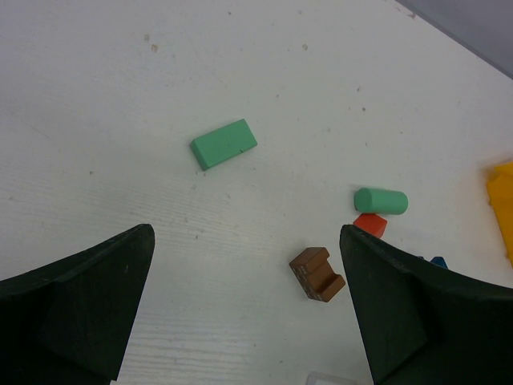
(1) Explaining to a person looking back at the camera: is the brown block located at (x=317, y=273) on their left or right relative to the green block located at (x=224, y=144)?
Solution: Left.
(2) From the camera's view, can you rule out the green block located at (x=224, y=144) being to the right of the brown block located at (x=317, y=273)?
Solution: Yes.
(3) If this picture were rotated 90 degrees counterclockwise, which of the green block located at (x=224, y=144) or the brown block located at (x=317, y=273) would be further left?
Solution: The green block.
